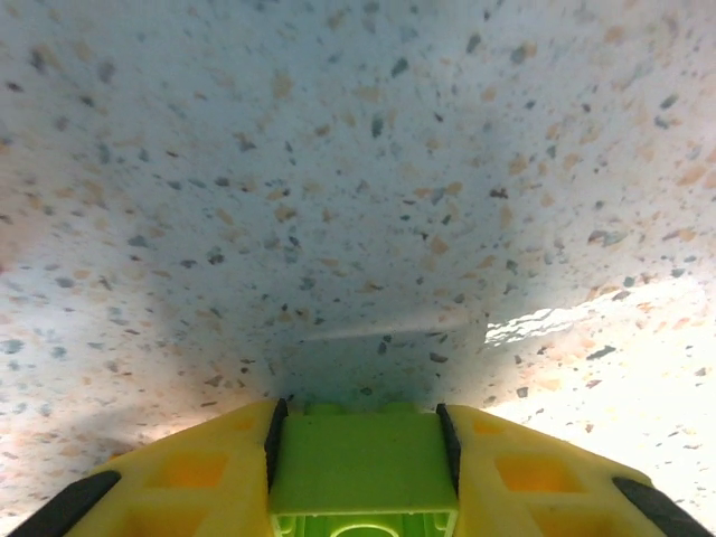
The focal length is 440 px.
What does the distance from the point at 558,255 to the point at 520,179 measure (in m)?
0.017

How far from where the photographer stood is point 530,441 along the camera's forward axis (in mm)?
71

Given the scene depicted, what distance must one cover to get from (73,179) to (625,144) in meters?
0.083

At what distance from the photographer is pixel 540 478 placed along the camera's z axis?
0.069m

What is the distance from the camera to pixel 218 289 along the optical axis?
0.076 meters

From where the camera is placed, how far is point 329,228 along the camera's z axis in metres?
0.071

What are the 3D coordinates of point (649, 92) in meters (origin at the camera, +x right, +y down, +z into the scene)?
(0.041, -0.025, 0.061)

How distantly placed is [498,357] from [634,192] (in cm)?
3.9

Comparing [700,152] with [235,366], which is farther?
[235,366]

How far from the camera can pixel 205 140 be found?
2.45 inches

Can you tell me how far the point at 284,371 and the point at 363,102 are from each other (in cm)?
5.4

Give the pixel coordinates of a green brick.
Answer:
[360,468]

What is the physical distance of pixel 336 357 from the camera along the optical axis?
8.6 centimetres

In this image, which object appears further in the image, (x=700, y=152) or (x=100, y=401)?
(x=100, y=401)

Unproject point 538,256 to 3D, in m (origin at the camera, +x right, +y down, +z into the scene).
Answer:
(0.031, -0.002, 0.075)

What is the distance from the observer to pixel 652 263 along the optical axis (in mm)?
77

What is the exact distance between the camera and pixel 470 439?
0.073 metres
